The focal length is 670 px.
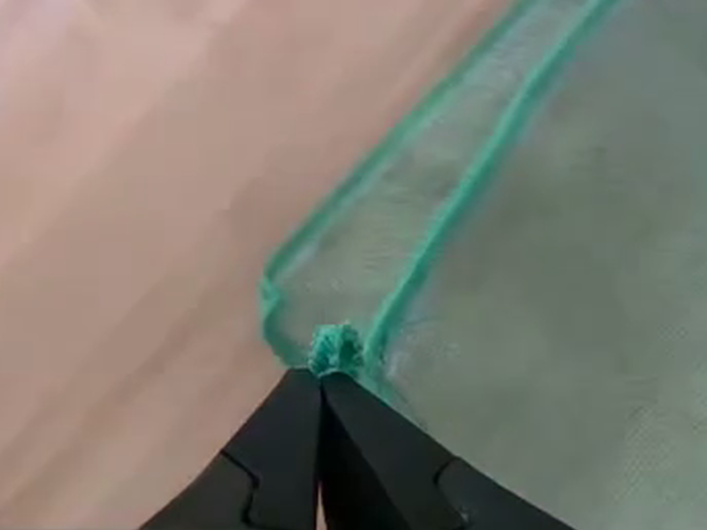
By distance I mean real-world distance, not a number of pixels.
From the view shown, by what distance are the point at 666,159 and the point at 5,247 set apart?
0.228 meters

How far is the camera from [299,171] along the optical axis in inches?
9.06

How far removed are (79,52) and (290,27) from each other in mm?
78

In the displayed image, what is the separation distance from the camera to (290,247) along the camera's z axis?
227 millimetres

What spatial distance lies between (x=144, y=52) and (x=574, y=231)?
0.161 m

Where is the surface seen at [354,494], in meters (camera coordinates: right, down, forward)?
(0.000, 0.027, 0.077)

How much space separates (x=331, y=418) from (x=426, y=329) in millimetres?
140

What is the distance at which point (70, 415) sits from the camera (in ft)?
0.716

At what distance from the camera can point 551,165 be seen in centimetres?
23.0

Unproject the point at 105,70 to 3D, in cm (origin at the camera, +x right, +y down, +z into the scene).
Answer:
(-9.1, -7.1, 23.6)

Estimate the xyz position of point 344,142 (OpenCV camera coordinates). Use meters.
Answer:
(-0.004, -0.042, 0.232)

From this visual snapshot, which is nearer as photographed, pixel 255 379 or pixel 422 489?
pixel 422 489

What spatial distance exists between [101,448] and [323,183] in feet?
0.389

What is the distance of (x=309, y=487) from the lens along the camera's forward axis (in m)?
0.066

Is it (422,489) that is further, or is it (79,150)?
(79,150)

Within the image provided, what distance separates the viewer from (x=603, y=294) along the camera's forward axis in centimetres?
22.5

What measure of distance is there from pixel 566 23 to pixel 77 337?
19.9 cm

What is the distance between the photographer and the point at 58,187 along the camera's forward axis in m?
0.230

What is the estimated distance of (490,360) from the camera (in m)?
0.222

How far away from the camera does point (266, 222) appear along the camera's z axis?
8.97 inches
